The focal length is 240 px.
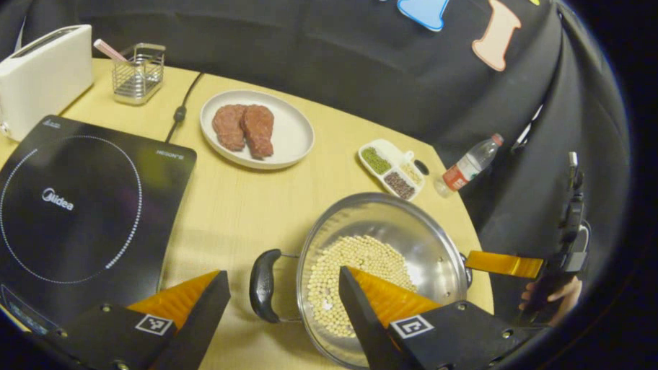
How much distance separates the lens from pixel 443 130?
813 millimetres

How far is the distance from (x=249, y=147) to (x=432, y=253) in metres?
0.369

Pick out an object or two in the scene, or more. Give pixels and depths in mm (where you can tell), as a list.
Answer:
- cooktop (78, 210)
- white toaster (42, 77)
- plate (291, 131): 440 mm
- wire holder (139, 73)

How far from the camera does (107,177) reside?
17.0 centimetres

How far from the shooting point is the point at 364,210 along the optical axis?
0.322m

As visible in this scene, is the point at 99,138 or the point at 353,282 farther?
the point at 99,138

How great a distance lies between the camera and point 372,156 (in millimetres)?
515

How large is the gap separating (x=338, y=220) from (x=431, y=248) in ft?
0.593

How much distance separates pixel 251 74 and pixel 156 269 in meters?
0.557

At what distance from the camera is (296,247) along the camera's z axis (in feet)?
0.997

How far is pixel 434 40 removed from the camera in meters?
0.497

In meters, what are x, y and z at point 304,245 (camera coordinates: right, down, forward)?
(-0.021, 0.066, 0.214)

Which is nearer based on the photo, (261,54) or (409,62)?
(261,54)

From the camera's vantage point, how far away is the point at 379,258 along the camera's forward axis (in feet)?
1.102

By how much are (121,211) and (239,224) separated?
152 mm

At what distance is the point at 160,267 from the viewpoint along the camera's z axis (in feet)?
0.514

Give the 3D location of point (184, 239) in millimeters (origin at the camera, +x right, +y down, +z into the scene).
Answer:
(-169, 80, 230)

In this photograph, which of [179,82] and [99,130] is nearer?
[99,130]
